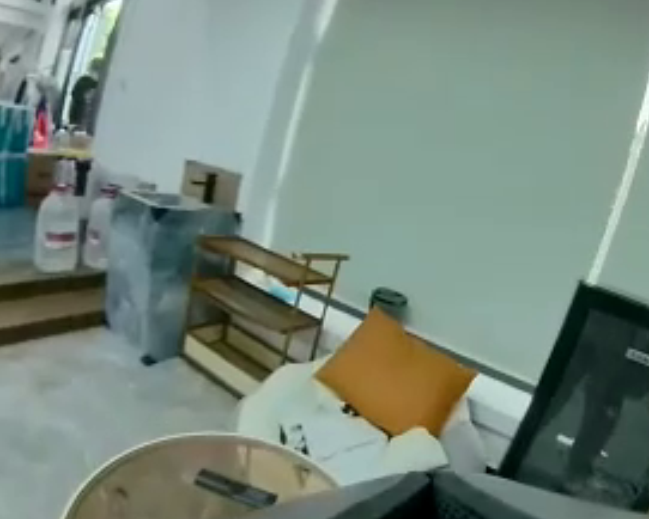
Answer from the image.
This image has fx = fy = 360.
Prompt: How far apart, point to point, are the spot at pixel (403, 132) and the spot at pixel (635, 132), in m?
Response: 1.06

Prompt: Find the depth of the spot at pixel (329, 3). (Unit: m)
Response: 1.92

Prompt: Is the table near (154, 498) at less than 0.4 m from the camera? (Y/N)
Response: N.

